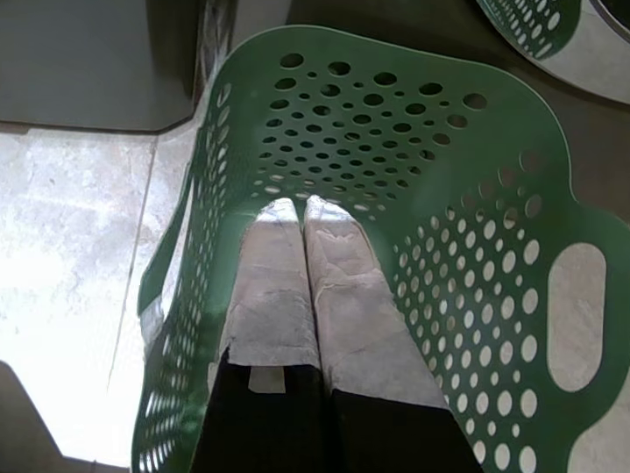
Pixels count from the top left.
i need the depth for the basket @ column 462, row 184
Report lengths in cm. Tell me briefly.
Along the camera's viewing axis, the basket @ column 462, row 184 is 54.1 cm out.
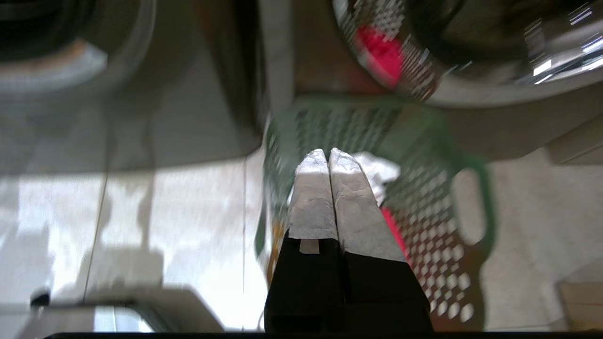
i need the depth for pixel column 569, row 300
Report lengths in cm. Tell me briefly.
Along the camera's viewing axis, pixel column 569, row 300 is 66.8 cm out.
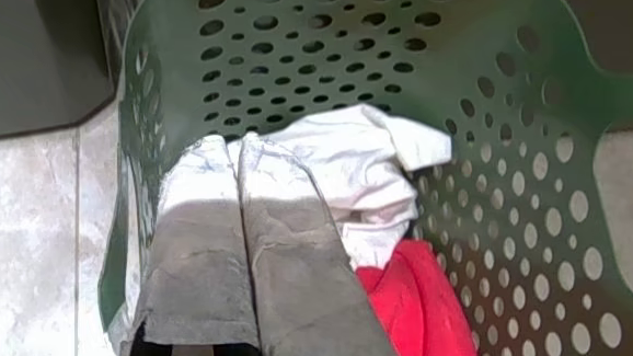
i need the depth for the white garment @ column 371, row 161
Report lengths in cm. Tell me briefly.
Along the camera's viewing axis, the white garment @ column 371, row 161 is 67.0 cm out.
